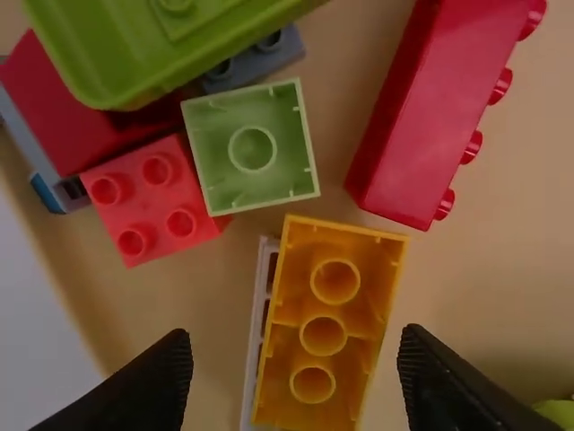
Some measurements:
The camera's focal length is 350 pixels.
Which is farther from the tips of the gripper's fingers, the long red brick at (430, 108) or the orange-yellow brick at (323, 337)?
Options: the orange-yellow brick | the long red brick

the long red brick

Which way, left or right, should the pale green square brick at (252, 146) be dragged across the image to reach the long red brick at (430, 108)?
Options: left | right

right

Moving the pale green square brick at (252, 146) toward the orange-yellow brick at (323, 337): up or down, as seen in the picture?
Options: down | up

down

